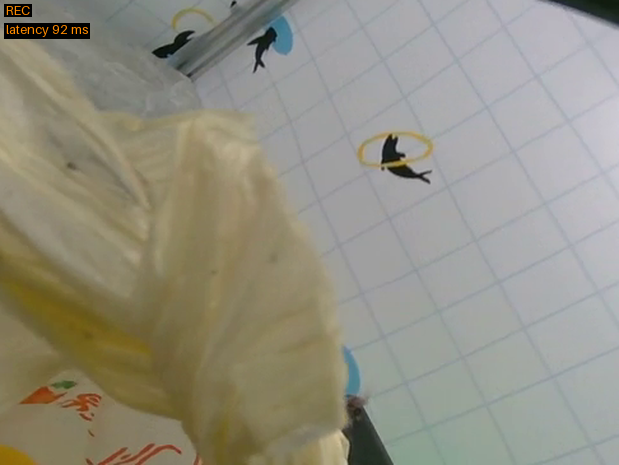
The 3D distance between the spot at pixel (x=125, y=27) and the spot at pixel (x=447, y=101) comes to 50.1 centimetres.
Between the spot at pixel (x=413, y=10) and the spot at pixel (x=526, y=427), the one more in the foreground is the spot at pixel (x=526, y=427).
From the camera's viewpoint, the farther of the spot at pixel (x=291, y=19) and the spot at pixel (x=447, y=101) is the spot at pixel (x=291, y=19).
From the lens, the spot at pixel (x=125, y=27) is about 77.6 centimetres away.
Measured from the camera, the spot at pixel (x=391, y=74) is 72.3 centimetres away.
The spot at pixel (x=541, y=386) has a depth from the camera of 57.1 centimetres.
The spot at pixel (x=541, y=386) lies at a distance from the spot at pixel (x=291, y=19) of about 65.7 centimetres.
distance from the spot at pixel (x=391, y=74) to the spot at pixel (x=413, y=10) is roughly 9.9 centimetres
